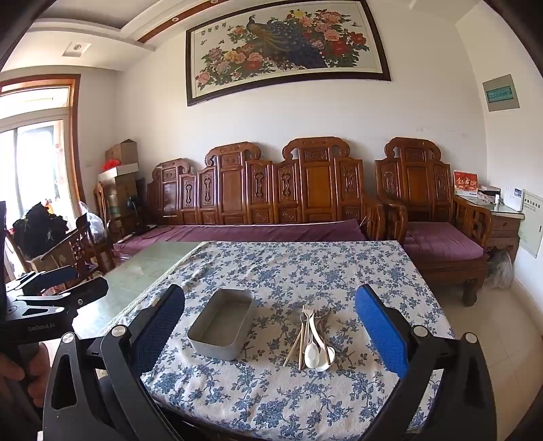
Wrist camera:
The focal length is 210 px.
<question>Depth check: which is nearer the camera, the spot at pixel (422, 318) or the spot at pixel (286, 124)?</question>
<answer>the spot at pixel (422, 318)</answer>
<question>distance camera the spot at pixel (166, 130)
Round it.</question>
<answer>178 cm</answer>
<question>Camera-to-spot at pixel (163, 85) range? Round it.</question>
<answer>162 cm</answer>
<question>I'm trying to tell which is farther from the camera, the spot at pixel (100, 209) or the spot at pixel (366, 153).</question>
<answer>the spot at pixel (100, 209)</answer>
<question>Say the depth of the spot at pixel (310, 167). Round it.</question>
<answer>152 cm</answer>
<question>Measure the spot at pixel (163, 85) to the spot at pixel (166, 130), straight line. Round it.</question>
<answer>54 cm</answer>
